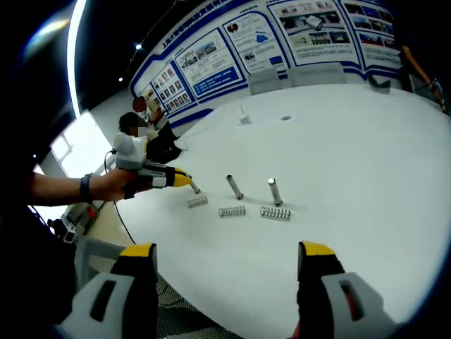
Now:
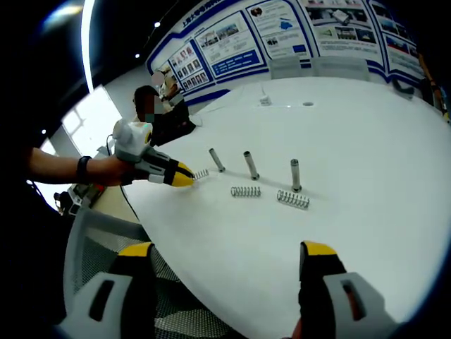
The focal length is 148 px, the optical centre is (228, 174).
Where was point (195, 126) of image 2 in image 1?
[181, 151]
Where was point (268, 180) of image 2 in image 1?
[251, 198]
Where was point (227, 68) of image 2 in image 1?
[207, 87]
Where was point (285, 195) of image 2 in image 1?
[268, 211]
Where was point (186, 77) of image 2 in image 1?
[169, 99]
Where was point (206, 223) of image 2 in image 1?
[199, 244]
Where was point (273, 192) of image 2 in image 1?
[257, 209]
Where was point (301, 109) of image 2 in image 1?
[280, 124]
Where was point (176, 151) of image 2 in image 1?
hidden
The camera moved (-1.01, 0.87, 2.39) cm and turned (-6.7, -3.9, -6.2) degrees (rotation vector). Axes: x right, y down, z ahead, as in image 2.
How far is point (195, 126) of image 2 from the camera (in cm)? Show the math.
In image 1: (181, 151)
Lens distortion: small
Without the rotation = (181, 151) rotated by (6.7, 3.9, 6.2) degrees = (194, 129)
Parallax in y = 129 - 126 = 3 px, too small to triangulate
Depth by eye: about 65.8 cm
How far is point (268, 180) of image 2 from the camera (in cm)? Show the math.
In image 1: (251, 198)
Lens distortion: small
Without the rotation = (251, 198) rotated by (6.7, 3.9, 6.2) degrees = (259, 184)
Parallax in x = 259 - 268 = -9 px, too small to triangulate
Depth by eye: about 25.9 cm
